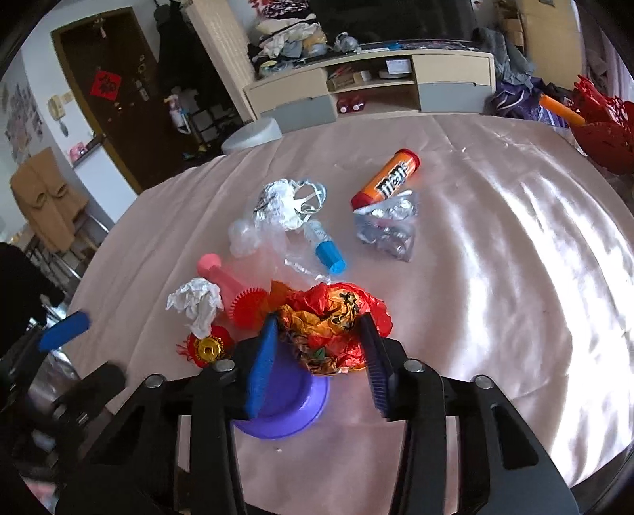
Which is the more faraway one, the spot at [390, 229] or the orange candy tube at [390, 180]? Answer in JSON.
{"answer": "orange candy tube"}
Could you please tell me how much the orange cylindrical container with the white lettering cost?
I'm sorry, but the photo doesn't show what it cost, so I can't tell.
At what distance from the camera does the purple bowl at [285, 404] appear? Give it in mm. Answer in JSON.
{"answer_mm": 123}
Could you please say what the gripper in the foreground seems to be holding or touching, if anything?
The blue-tipped jaws appear to be around a crumpled red and orange wrapper, though I can't be certain they have gripped it.
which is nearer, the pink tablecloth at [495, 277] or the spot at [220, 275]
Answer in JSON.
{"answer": "pink tablecloth"}
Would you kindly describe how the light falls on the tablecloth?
Bright light reflects off the shiny cloth, with the strongest glare on the right side.
